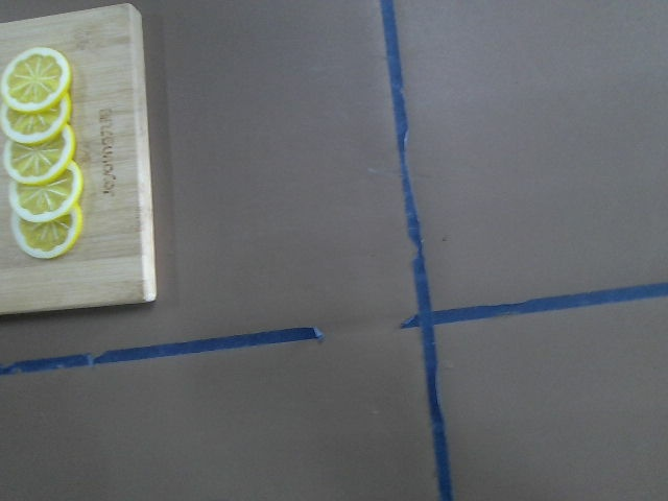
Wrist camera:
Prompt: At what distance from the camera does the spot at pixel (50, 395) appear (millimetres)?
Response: 394 mm

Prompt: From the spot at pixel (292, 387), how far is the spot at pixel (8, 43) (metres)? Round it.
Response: 0.37 m

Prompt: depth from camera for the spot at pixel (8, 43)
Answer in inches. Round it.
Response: 16 in

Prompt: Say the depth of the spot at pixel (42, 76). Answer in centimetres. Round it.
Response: 38 cm

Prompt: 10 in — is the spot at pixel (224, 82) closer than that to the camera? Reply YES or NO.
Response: NO

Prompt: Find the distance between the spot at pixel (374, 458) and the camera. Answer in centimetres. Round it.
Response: 36 cm

